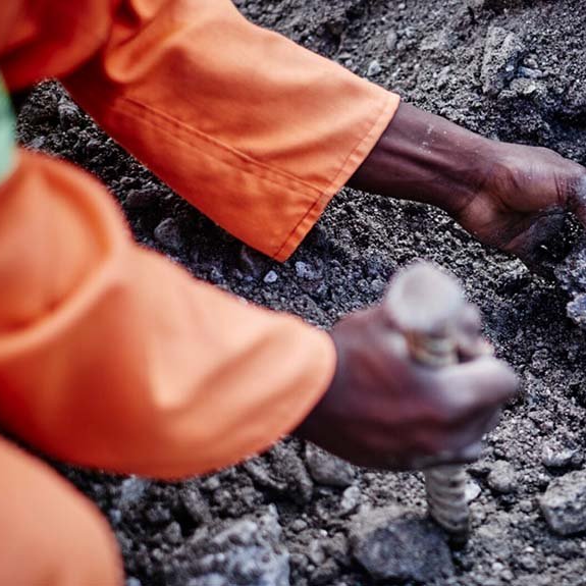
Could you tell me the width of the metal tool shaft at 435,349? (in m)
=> 0.03
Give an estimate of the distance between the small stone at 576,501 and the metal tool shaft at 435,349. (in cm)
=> 24
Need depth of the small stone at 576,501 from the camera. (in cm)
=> 112
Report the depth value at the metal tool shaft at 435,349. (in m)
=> 0.96
